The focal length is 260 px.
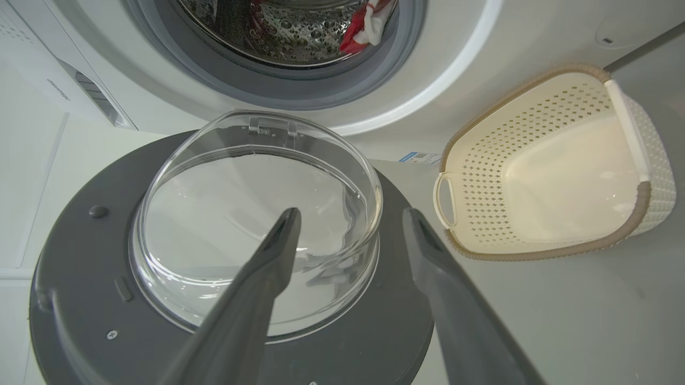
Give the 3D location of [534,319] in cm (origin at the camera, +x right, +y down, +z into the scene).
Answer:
(31.8, 17.8, 42.2)

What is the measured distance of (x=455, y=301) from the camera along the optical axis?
7.0 centimetres

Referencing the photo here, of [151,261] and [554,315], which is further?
[554,315]

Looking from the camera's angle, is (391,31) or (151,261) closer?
(151,261)

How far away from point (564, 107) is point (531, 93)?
0.055 meters

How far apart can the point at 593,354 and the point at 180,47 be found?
664 mm

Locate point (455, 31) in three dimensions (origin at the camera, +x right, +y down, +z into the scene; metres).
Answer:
(0.130, -0.209, 0.296)

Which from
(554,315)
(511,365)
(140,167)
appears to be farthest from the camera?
(554,315)

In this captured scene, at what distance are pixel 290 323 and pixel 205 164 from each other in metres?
0.188

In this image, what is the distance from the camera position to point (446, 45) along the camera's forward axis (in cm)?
31.6

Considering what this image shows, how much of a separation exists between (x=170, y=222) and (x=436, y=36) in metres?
0.356

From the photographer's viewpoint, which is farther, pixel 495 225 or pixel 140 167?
pixel 495 225

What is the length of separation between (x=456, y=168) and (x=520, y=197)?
12.4 cm

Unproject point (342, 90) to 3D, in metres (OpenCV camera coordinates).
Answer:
(0.000, -0.195, 0.418)

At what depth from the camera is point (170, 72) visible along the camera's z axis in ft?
1.146

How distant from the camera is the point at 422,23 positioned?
290 millimetres

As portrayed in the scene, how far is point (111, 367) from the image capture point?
197 millimetres

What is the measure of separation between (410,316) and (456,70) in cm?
31.4

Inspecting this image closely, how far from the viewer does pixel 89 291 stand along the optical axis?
0.223 m

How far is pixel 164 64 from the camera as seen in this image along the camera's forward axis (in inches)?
13.27

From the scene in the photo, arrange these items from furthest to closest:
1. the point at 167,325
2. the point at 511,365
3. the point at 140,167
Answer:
the point at 140,167, the point at 167,325, the point at 511,365

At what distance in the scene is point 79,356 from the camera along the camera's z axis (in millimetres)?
195

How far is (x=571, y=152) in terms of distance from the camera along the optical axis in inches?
15.03
